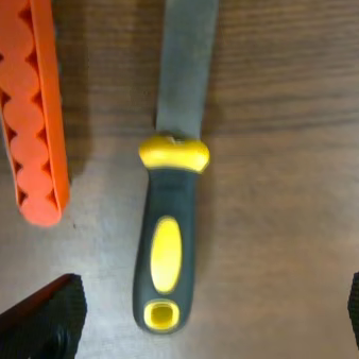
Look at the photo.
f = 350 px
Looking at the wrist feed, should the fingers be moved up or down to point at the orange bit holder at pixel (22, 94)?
Up.

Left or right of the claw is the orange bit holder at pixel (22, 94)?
Left.

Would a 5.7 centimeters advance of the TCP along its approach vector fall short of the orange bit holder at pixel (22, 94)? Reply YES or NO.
NO.

